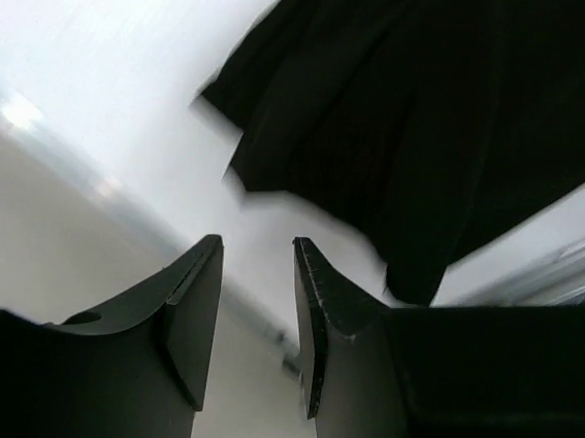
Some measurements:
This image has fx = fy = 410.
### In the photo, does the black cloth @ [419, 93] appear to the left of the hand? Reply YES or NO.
NO

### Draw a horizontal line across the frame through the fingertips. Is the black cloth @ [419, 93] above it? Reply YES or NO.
YES

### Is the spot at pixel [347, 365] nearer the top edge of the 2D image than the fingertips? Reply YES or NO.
NO

